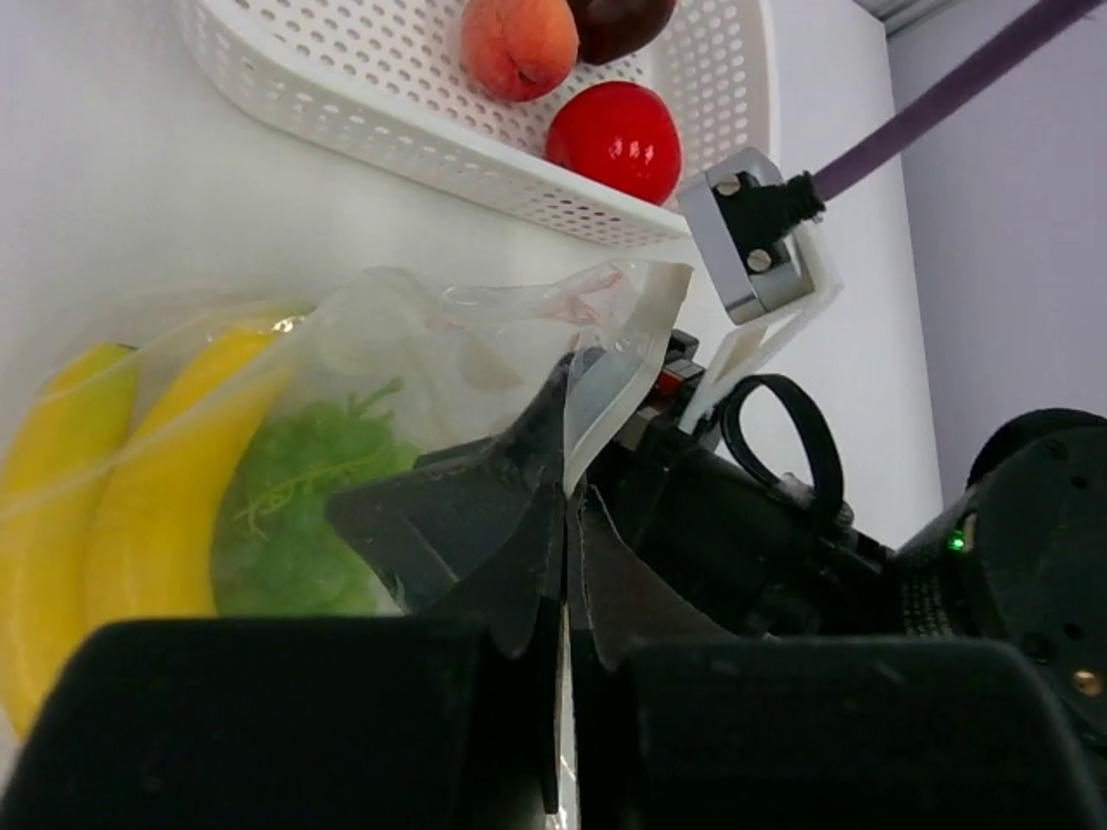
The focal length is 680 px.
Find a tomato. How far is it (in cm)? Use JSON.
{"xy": [613, 134], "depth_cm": 37.1}
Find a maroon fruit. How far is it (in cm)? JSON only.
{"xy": [613, 26], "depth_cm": 40.3}
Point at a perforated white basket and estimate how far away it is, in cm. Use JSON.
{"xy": [443, 142], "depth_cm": 29.1}
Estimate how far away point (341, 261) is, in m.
0.337
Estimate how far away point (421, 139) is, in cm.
30.2
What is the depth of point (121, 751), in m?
0.031
